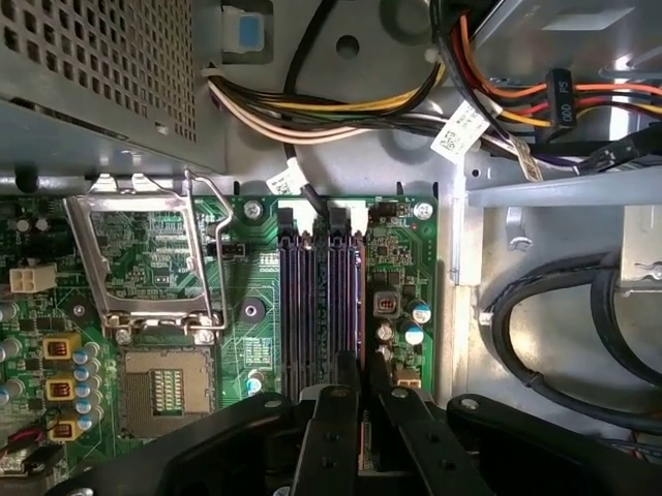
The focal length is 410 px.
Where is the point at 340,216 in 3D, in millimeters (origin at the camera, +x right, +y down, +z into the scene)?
(4, -14, 161)

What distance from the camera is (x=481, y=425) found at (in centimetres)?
10.1

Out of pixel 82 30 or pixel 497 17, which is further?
pixel 497 17

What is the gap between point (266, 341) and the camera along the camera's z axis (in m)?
0.178

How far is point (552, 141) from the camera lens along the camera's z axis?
0.169m

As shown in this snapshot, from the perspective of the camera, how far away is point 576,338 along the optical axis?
0.198 m

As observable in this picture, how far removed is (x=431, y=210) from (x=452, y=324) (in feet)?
0.185

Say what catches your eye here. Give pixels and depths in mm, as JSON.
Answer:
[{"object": "processor socket", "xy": [167, 383], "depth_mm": 179}]

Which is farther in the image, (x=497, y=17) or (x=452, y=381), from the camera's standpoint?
(x=452, y=381)

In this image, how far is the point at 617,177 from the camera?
0.082 metres

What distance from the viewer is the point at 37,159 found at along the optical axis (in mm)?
125

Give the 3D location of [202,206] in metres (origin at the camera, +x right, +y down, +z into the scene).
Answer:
(-0.053, -0.019, 0.166)

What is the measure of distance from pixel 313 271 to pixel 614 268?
123mm

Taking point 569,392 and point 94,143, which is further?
point 569,392

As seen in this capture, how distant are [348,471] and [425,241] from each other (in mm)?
115

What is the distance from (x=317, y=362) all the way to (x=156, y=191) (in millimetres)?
91

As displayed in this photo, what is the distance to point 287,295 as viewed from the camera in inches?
6.56

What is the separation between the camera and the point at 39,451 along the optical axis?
18.0cm
